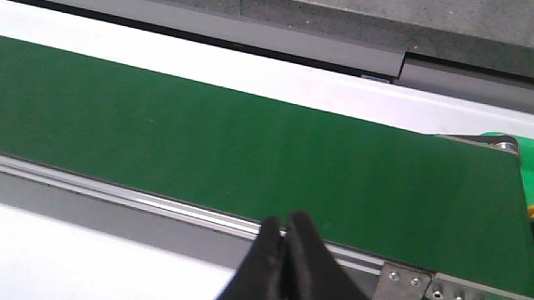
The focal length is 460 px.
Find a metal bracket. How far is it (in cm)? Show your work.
Location: (402, 284)
Endpoints: (377, 285), (421, 299)
Span in pixels = √((421 - 377)² + (299 - 285)²) = 46 px
Real span ≈ 3.3 cm
Depth = focal length × real span / span in pixels = 460 × 3.3 / 46 = 33.0 cm
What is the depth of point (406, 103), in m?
0.590
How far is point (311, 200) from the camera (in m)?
0.366
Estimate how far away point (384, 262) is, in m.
0.335
